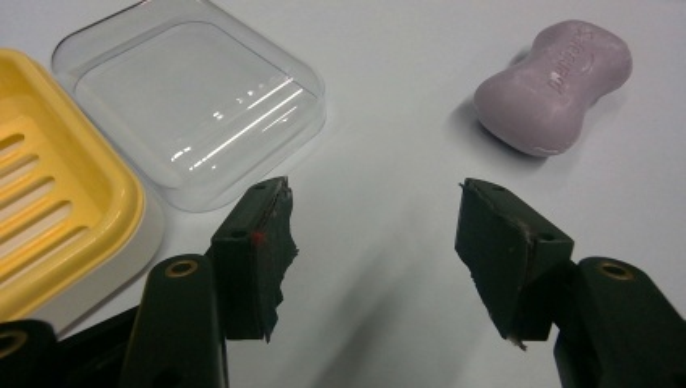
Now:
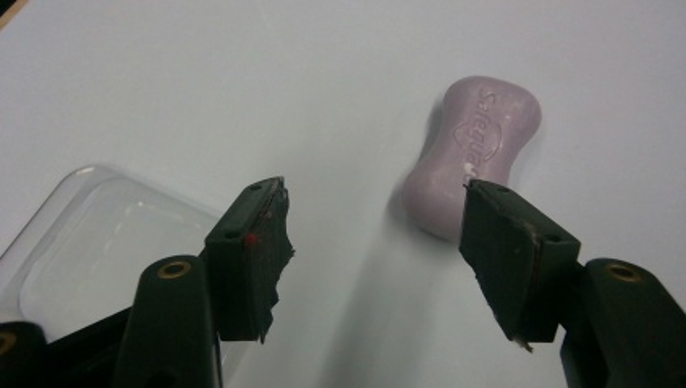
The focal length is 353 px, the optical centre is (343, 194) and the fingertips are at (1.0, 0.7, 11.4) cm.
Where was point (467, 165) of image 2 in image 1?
[554, 73]
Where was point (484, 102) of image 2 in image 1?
[581, 36]
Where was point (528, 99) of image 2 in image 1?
[624, 46]
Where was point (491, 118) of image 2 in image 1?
[585, 48]
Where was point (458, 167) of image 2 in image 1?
[545, 73]
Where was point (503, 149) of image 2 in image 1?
[593, 74]
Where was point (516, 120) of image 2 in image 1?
[610, 57]
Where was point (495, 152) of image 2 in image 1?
[584, 73]
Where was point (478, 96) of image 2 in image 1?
[576, 30]
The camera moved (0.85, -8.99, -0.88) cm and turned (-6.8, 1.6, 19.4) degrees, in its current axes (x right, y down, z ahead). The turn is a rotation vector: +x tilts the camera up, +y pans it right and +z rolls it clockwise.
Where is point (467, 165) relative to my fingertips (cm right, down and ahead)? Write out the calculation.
Same point in image 1: (554, 73)
Lens distortion: small
Without the rotation = (554, 73) rotated by (6.8, -1.6, -19.4) degrees = (492, -39)
Parallax in y = -39 - 165 = -204 px
Pixels from centre = -39 - 194 = -233 px
Depth = (focal length * move down - pixels from centre * move ahead) / parallax = (353 * (-8.99) - (-233) * (-0.88)) / (-204) = (-3173.47 - 205.04) / (-204) = -3378.51 / (-204) = 16.6 cm
Right of the camera = (x - centre x) * depth / focal length = (467 - 343) * 16.6 / 353 = 5.8 cm
Down from the camera = (y - centre y) * depth / focal length = (165 - 194) * 16.6 / 353 = -1.4 cm
From the fingertips = (right, down, depth) - fingertips = (5.8, -1.4, 16.6) - (1.0, 0.7, 11.4) = (4.8, -2.1, 5.2) cm
Is that point where the fingertips would close? no
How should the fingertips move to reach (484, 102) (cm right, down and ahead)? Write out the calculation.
Same point in image 1: (581, 36)
Lens distortion: small
Without the rotation = (581, 36) rotated by (6.8, -1.6, -19.4) degrees = (508, -88)
Parallax in y = -88 - 102 = -190 px
Pixels from centre = -88 - 194 = -282 px
Depth = (focal length * move down - pixels from centre * move ahead) / parallax = (353 * (-8.99) - (-282) * (-0.88)) / (-190) = (-3173.47 - 248.16) / (-190) = -3421.63 / (-190) = 18.0 cm
Right of the camera = (x - centre x) * depth / focal length = (484 - 343) * 18.0 / 353 = 7.2 cm
Down from the camera = (y - centre y) * depth / focal length = (102 - 194) * 18.0 / 353 = -4.7 cm
From the fingertips = (right, down, depth) - fingertips = (7.2, -4.7, 18.0) - (1.0, 0.7, 11.4) = (6.2, -5.4, 6.6) cm
Is that point where the fingertips would close? no
